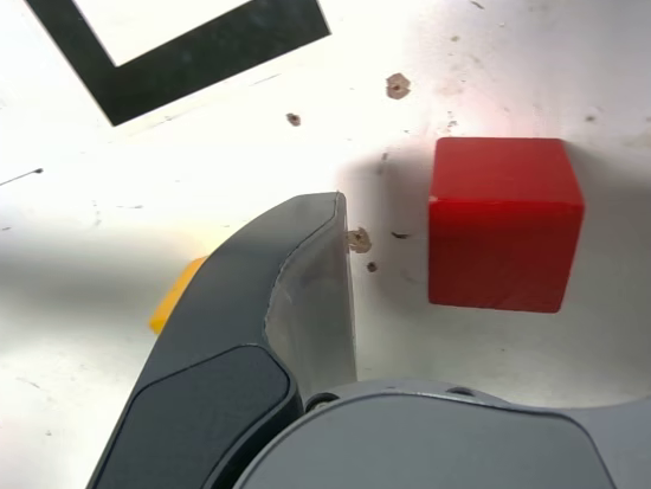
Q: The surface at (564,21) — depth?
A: 12.6 cm
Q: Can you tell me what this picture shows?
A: A grey robot gripper reaches over a scuffed white surface with a red block, a partly hidden yellow-orange object and a black angular marking on it.
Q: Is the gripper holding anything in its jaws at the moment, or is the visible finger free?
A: The visible finger is free and isn't touching the block.
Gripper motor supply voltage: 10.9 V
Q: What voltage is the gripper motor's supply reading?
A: 10.9 V
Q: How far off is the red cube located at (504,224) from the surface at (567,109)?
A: 4.8 cm
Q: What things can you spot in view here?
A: Gripper, red block, yellow-orange object, black marking, white surface
